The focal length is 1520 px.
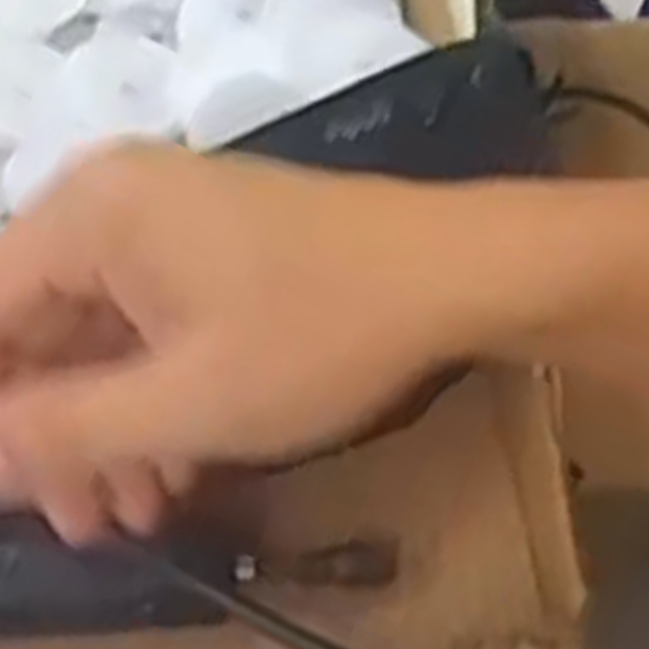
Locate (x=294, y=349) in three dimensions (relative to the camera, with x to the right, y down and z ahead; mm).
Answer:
(-7, 6, 359)

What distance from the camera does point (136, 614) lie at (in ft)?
1.539

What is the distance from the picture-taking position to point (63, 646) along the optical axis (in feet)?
1.517

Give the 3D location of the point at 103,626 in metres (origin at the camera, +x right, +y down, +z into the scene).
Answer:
(-0.067, 0.092, 0.468)

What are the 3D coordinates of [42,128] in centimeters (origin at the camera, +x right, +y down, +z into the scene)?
(-11.1, -7.7, 60.5)

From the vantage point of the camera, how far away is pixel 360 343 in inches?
14.25

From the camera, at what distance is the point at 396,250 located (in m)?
0.368

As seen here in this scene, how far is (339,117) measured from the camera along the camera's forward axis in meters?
0.559

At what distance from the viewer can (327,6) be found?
0.616 meters

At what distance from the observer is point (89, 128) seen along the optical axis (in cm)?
60.3

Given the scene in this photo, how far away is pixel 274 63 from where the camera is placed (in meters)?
0.599

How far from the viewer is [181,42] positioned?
62.9 centimetres

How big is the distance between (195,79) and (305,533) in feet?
0.659
